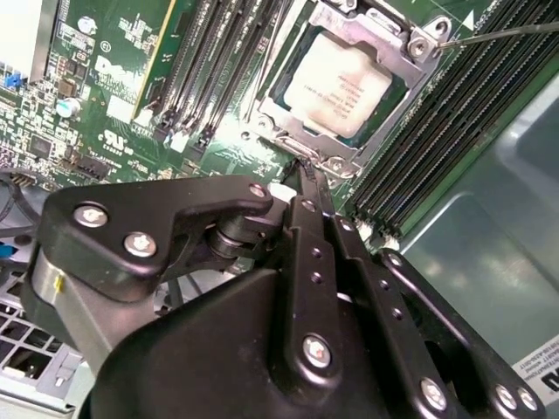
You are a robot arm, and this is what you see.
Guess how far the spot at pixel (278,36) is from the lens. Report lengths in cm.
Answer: Somewhere near 16.6cm.
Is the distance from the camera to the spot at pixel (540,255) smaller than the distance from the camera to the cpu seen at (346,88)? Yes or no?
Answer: Yes
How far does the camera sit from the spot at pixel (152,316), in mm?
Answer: Approximately 72mm.
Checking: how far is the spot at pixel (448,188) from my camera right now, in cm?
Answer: It's roughly 20.3cm from the lens.
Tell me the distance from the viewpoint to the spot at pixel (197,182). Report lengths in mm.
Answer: About 105mm.
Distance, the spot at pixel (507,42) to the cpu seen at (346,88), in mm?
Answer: Around 79mm.
